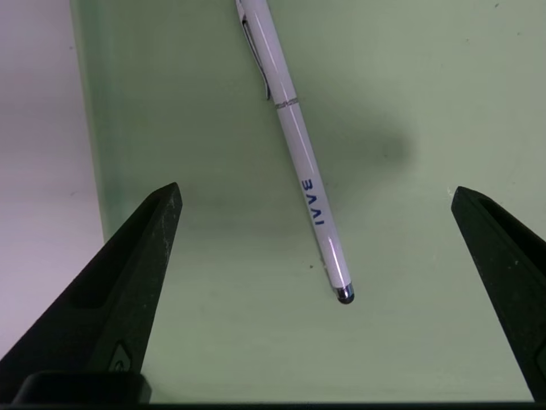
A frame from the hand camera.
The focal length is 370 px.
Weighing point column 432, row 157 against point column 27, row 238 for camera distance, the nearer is point column 432, row 157.
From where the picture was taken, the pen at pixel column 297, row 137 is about 14.8 centimetres away.
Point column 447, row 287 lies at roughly 16.9 centimetres from the camera.
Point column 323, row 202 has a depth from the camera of 15.3 centimetres.
